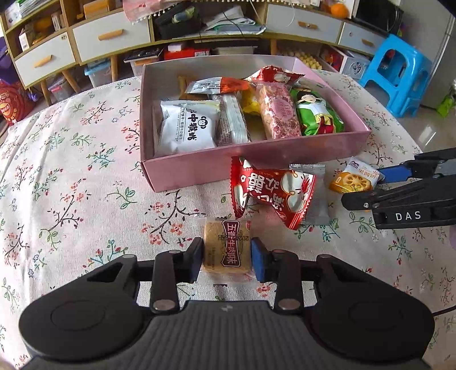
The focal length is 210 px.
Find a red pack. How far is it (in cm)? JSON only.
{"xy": [271, 193], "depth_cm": 16.6}
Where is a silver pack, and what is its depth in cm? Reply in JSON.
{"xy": [316, 205], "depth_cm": 17.9}
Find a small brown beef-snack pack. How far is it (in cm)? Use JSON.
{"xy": [226, 247], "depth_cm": 13.9}
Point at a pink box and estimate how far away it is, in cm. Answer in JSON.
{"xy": [199, 168], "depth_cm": 17.7}
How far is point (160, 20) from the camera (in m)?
0.66
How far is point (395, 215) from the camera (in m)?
0.12
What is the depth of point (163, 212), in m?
0.18
